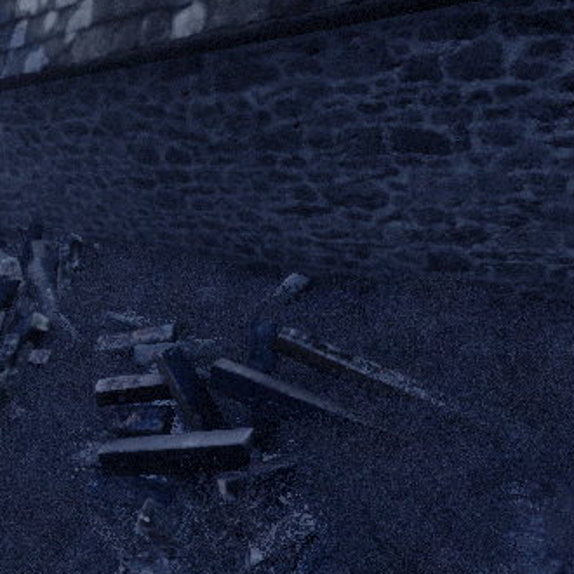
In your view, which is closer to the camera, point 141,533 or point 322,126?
point 141,533

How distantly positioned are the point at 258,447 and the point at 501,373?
6.13ft

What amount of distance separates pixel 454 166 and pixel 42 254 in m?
5.32

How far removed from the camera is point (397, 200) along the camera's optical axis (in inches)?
191

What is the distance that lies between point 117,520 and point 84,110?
4.03 metres

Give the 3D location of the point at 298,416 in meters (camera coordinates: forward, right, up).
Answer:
(4.43, 0.04, -0.97)

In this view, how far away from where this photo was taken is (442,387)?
4431 millimetres

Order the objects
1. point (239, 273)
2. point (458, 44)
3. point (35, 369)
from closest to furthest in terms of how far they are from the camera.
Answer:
point (458, 44) < point (35, 369) < point (239, 273)

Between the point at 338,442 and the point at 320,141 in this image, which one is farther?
the point at 320,141

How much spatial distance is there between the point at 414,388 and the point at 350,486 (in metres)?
0.93

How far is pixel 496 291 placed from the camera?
512 cm

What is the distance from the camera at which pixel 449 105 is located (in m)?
4.09

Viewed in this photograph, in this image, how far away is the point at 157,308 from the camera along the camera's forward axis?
19.6 ft

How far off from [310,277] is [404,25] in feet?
9.11

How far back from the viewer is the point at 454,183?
14.8 ft

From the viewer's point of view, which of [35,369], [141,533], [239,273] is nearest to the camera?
[141,533]

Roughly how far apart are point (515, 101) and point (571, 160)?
0.55 metres

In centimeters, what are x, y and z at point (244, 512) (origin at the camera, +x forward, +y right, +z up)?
(387, -32, -149)

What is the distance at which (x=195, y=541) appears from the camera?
12.6 feet

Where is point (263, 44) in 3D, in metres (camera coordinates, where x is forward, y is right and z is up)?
(4.29, -0.20, 1.92)

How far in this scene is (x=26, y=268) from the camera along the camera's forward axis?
7290 mm

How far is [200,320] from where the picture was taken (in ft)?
19.1

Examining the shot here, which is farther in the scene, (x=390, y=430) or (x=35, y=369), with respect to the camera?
(x=35, y=369)
